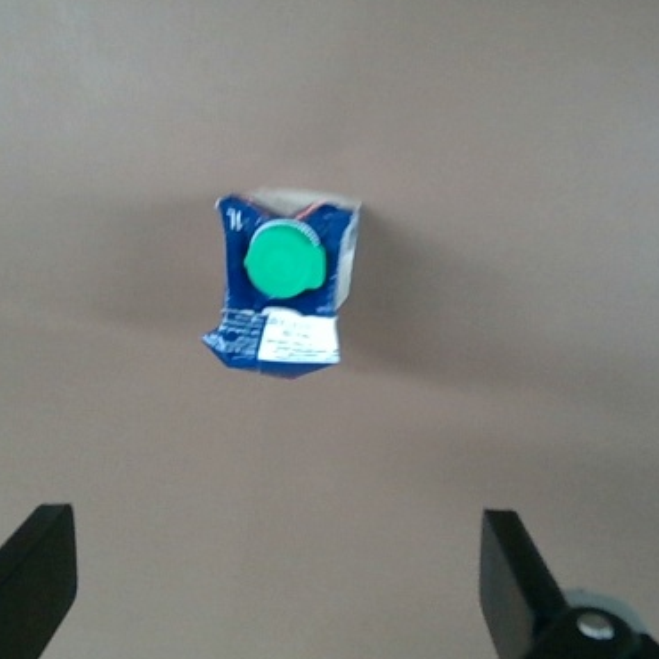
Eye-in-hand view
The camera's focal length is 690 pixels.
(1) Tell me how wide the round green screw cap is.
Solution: 3.4 cm
